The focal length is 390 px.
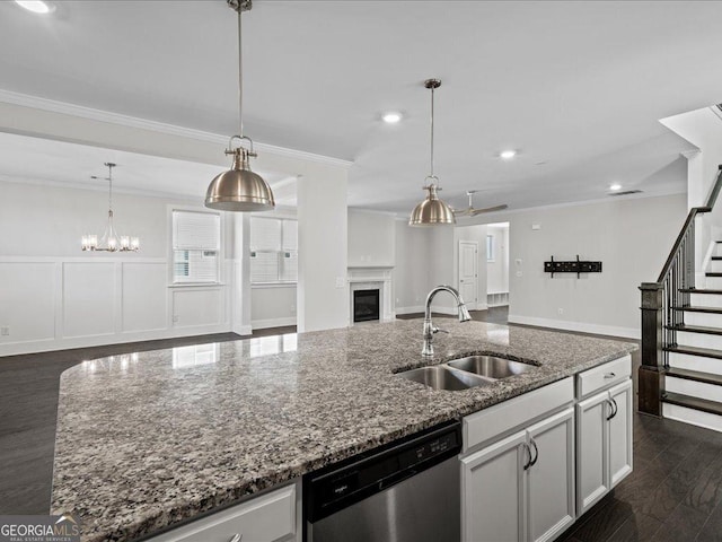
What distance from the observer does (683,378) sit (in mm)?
3523

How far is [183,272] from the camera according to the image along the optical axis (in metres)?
7.40

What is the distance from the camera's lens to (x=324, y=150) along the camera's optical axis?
4254 millimetres

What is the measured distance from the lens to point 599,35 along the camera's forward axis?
7.07 ft

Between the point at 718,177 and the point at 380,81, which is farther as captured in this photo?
the point at 718,177

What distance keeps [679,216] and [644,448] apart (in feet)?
17.4

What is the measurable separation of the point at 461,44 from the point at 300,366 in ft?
6.63

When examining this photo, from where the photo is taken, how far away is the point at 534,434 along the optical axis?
5.55 ft

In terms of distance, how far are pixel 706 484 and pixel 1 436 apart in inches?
207

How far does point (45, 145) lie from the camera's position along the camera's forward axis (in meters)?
4.26

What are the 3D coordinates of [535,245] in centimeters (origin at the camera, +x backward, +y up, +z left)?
(-840, 55, -380)

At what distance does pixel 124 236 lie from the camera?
261 inches

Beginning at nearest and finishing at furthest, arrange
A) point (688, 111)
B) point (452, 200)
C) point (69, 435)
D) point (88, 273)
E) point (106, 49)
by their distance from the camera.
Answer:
point (69, 435)
point (106, 49)
point (688, 111)
point (88, 273)
point (452, 200)

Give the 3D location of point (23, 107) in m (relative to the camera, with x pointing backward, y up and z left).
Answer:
(-2.92, 1.24, 2.56)

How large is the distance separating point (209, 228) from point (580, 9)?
7098 mm

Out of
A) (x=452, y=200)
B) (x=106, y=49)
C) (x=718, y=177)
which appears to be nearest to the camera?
(x=106, y=49)

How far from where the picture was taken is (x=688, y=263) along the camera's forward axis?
4.35 m

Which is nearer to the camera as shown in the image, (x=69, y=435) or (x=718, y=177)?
(x=69, y=435)

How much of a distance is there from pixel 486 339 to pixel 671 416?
2.33 metres

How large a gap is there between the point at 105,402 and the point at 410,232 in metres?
9.41

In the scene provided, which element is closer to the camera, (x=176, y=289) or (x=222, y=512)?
(x=222, y=512)

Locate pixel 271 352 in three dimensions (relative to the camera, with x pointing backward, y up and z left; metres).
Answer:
(-2.16, -0.46, 0.50)

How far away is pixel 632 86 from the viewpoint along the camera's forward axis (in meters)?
2.77
